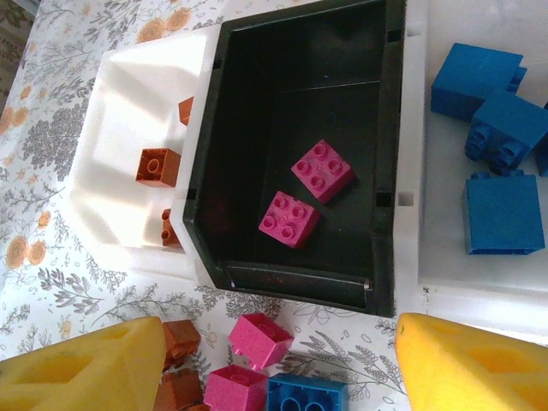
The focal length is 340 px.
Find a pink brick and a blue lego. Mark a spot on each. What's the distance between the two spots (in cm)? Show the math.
Pink brick: at (322, 170), depth ≈ 23.4 cm
Blue lego: at (473, 72), depth ≈ 19.5 cm
Offset in the image plane ≈ 10.0 cm
Depth offset = 23.4 - 19.5 = 3.9 cm
Total distance = √(offset in the image plane² + depth offset²) = √(10.0² + 3.9²) = 10.7 cm
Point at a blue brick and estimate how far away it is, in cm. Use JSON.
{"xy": [503, 222], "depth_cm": 17.1}
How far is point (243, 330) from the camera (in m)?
0.220
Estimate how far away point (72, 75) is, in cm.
43.9
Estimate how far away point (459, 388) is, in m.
0.064
